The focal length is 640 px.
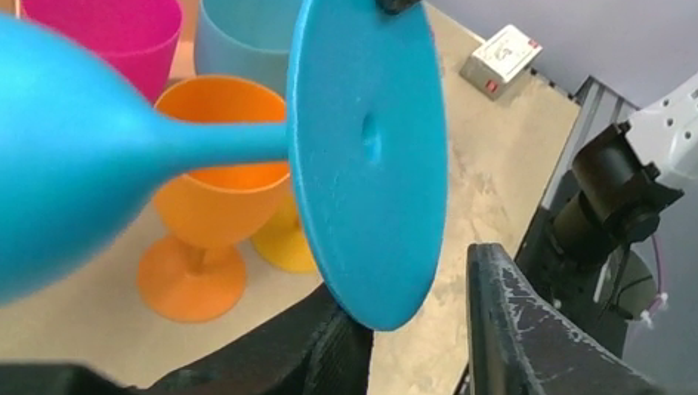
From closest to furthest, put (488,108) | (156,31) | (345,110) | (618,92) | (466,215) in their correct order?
(345,110) < (156,31) < (466,215) < (488,108) < (618,92)

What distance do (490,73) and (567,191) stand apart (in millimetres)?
163

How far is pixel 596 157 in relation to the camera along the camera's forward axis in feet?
1.688

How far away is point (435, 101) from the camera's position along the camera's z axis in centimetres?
14.6

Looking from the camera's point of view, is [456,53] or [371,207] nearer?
[371,207]

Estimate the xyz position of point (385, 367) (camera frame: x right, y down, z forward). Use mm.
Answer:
(29, 128, 494)

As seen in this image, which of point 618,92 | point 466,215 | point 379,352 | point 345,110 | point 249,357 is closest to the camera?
point 249,357

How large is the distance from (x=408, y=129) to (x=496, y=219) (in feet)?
1.637

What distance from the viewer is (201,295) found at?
485 mm

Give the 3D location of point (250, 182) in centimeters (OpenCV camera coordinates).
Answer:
(-5.9, -1.0, 41.7)

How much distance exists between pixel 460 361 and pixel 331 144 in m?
0.440

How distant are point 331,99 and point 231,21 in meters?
0.385

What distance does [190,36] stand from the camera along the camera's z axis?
23.17 inches

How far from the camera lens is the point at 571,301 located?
57.0cm

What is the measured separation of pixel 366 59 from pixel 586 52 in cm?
75.0

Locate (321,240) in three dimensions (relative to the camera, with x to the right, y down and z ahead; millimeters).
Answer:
(-4, 6, 99)

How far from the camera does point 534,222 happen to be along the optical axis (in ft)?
2.054

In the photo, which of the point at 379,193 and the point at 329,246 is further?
the point at 379,193

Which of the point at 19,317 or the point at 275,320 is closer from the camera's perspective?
the point at 275,320

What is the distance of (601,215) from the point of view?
0.516 m

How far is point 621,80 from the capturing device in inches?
30.85

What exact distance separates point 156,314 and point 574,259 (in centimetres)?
36.1

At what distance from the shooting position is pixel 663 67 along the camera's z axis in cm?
74.2
